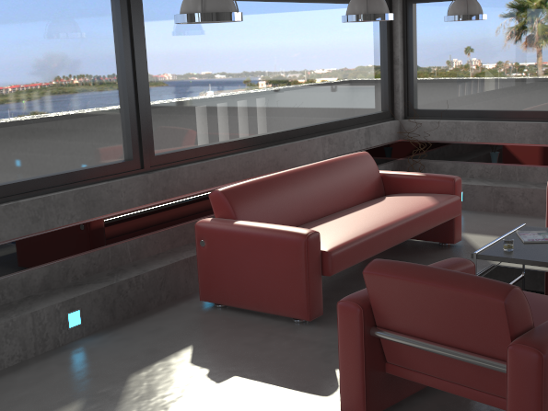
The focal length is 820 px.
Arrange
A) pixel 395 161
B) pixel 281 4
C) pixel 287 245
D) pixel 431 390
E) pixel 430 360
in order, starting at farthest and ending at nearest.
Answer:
pixel 395 161 → pixel 281 4 → pixel 287 245 → pixel 431 390 → pixel 430 360

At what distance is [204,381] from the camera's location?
15.9 ft

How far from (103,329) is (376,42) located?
5.26 metres

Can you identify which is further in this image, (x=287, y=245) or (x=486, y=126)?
(x=486, y=126)

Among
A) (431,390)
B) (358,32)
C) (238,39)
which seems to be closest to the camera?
(431,390)

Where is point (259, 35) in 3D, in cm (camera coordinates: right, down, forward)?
(-14, -162, 781)

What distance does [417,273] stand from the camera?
3778 mm

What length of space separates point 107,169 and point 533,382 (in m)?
3.93

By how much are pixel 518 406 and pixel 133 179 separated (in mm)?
3832

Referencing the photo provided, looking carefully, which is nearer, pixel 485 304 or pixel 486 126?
pixel 485 304

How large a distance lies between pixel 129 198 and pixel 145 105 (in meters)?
0.78

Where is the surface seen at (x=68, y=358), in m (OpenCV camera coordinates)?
(-1.33, 0.99, 5.35)

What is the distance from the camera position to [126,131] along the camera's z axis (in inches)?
257

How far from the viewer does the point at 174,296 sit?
21.2ft

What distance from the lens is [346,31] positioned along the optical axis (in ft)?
29.7

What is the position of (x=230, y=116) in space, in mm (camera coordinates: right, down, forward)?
(-397, -824, 7562)

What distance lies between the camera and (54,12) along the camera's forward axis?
233 inches

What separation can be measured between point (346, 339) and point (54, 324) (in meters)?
2.31

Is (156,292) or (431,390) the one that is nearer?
(431,390)

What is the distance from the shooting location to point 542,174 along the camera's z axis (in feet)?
29.5

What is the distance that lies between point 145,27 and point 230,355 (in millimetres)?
2871

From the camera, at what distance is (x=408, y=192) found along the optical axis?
25.4 feet

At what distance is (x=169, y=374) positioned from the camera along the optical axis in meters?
4.99
